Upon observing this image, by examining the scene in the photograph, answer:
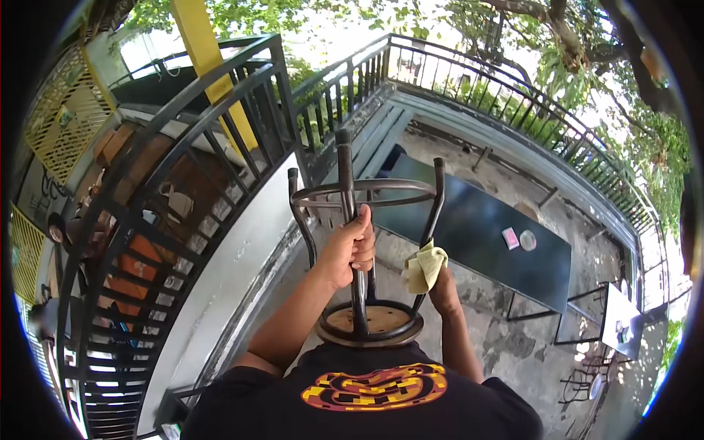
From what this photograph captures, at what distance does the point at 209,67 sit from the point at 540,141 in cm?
250.1

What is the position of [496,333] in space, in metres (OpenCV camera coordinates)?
(1.087, 0.822, 1.311)

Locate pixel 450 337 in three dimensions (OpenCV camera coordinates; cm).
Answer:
(22.0, 25.5, 43.0)

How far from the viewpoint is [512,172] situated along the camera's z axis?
194.0 centimetres

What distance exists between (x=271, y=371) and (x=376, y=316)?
29.6 cm

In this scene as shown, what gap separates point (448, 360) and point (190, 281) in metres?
0.876

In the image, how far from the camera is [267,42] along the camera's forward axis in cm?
50.2

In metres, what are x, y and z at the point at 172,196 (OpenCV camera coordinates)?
(-1.194, -0.182, 1.132)

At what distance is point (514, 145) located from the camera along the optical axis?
166.1cm

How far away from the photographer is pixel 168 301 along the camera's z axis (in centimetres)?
63.5

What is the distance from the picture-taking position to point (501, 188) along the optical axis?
1.858 metres

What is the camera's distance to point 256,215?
0.955 m

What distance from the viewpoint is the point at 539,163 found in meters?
1.584

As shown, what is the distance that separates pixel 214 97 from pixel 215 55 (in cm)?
18.0

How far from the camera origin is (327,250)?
33.8 centimetres

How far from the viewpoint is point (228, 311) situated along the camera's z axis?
106.6 cm

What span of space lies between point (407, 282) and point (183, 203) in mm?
1265

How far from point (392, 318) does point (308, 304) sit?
24.7cm
